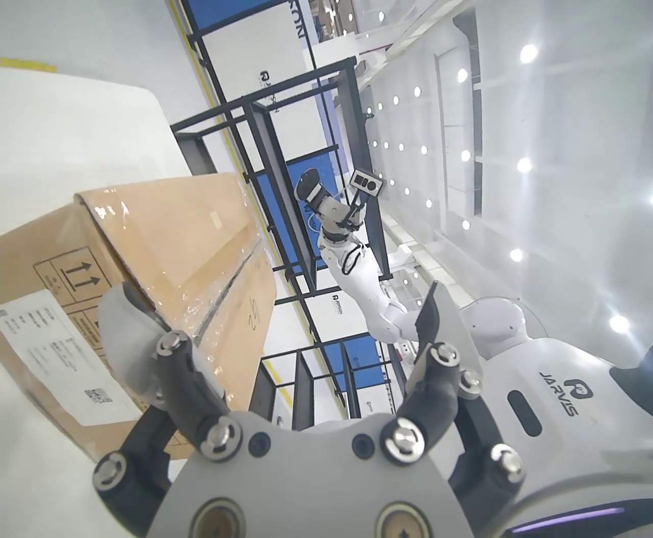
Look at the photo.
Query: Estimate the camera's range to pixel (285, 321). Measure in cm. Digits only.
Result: 300.7
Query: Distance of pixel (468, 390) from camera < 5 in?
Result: yes
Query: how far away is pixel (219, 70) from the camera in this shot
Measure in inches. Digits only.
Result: 94.1
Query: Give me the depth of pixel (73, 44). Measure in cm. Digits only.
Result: 96.2
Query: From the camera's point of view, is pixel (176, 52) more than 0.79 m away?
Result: yes
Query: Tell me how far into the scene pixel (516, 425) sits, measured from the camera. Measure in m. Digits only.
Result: 0.332
